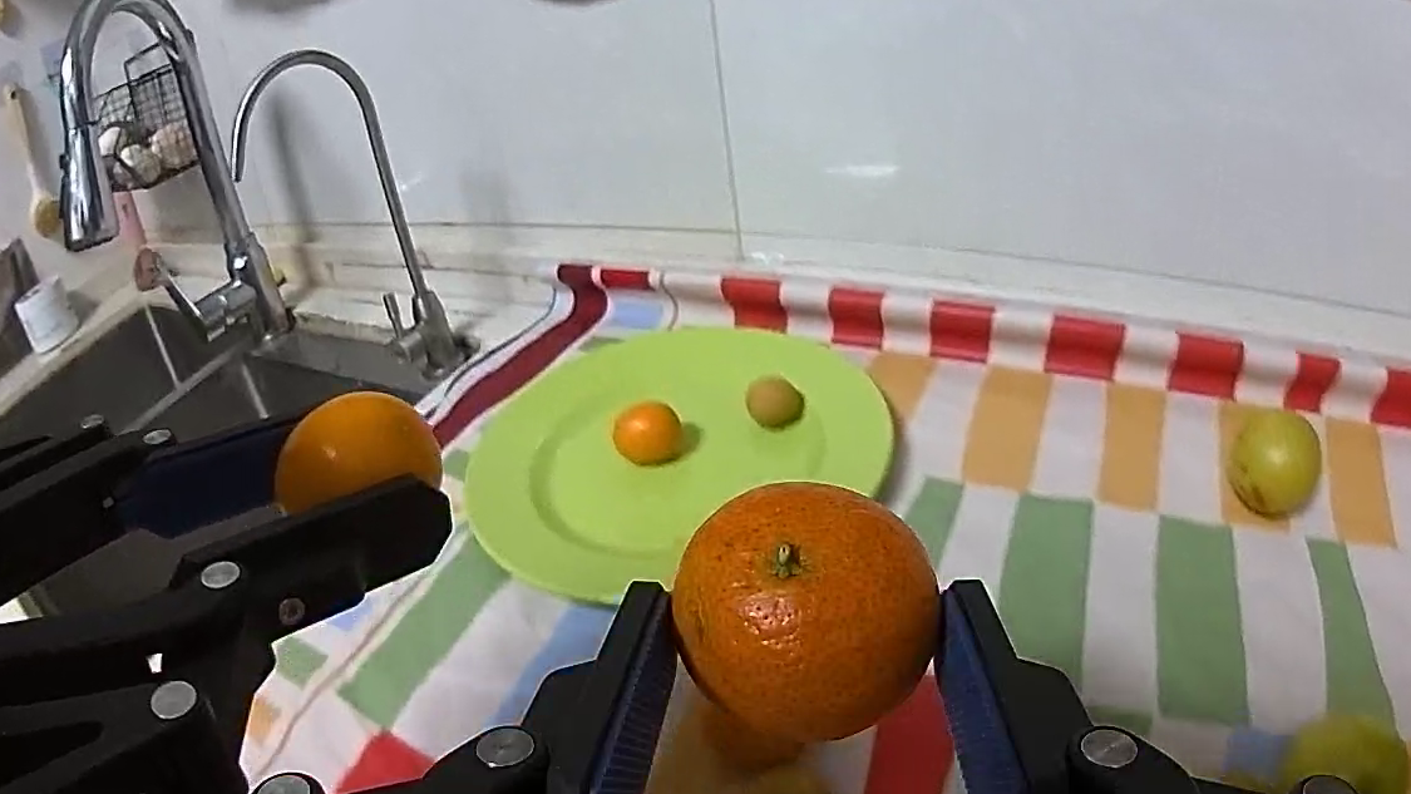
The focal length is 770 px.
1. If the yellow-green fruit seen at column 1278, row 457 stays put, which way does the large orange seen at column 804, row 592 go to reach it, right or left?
Right.
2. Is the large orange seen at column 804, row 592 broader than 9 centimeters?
No.
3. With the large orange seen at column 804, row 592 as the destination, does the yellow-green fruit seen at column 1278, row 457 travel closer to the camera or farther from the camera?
Closer.
